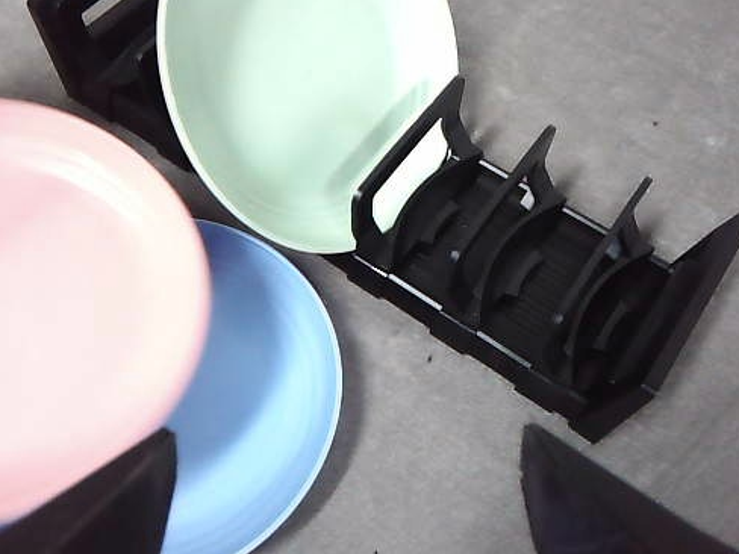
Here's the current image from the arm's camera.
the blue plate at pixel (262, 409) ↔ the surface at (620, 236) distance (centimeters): 22.3
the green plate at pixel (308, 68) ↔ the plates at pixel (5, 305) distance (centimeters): 20.1
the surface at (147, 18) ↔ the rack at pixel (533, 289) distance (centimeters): 30.1
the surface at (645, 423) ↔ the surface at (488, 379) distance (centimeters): 8.7
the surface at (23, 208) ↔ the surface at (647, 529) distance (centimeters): 32.7
